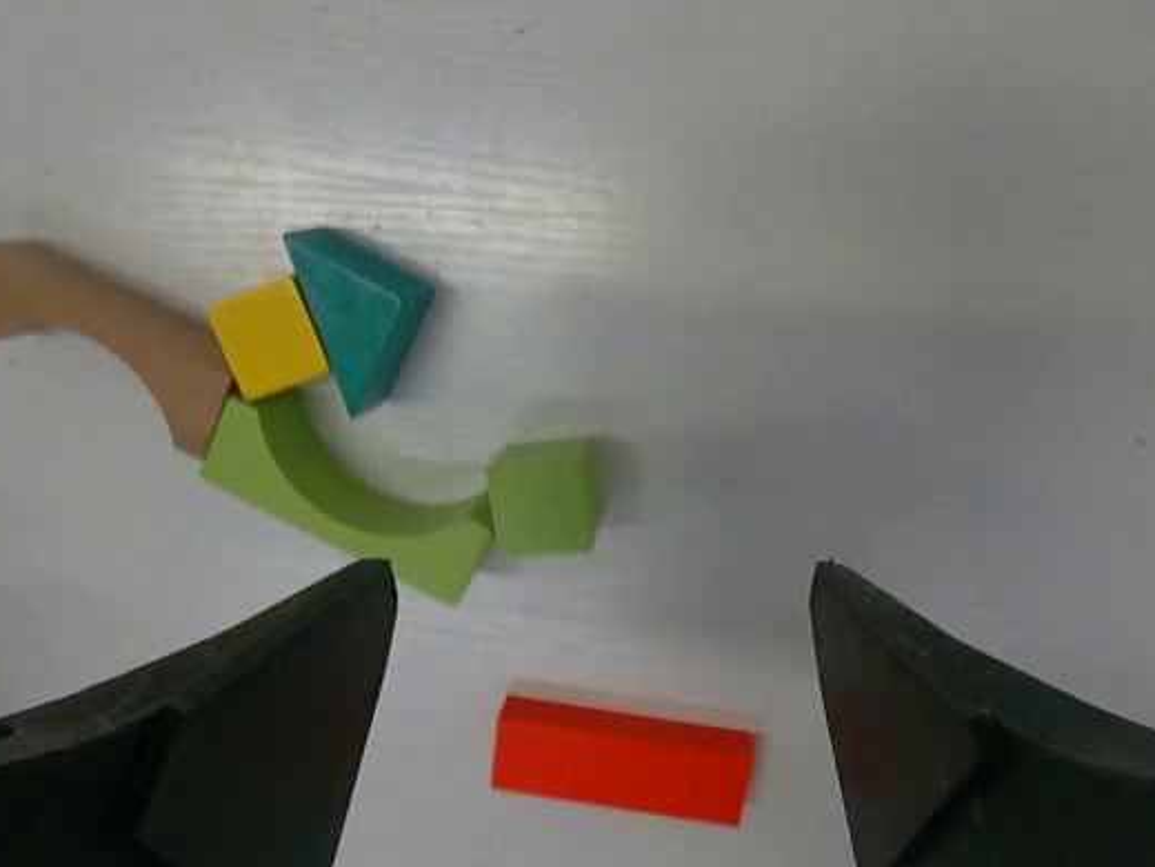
Would a gripper nudging the green arch straight to the image's vertical midline push it right or left?
[A] left
[B] right
[B]
If you cropped rows off the bottom of the photo one at a time, which of the yellow cube at (265, 327) or the red block at (576, 754) would disappear first?
[A] the red block
[B] the yellow cube
[A]
To carry something from the yellow cube at (265, 327) over to the red block at (576, 754), which direction in the camera image does the arm travel, left or right?
[A] left
[B] right
[B]
If the image is covered over from the bottom upward, is the red block at (576, 754) hidden before the green arch?
[A] yes
[B] no
[A]
